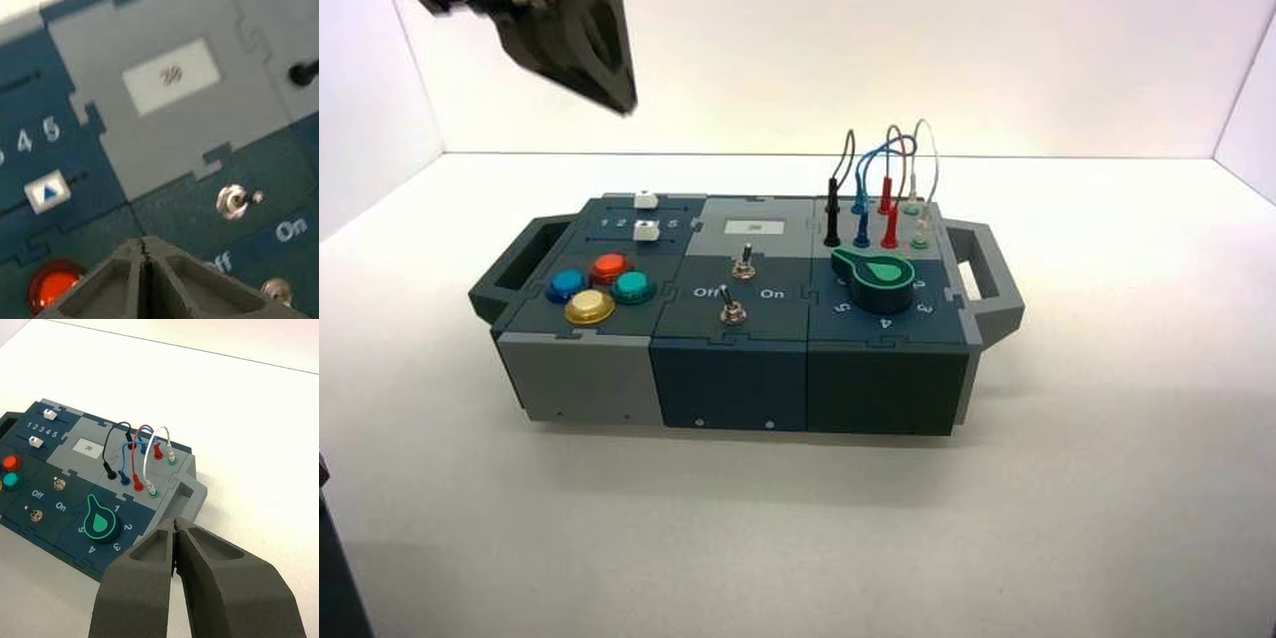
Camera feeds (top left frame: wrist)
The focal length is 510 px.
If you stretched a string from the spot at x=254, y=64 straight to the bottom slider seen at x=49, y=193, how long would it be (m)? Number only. 0.130
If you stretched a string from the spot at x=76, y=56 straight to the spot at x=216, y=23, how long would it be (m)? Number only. 0.078
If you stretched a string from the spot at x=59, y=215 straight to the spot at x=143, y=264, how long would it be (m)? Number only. 0.139
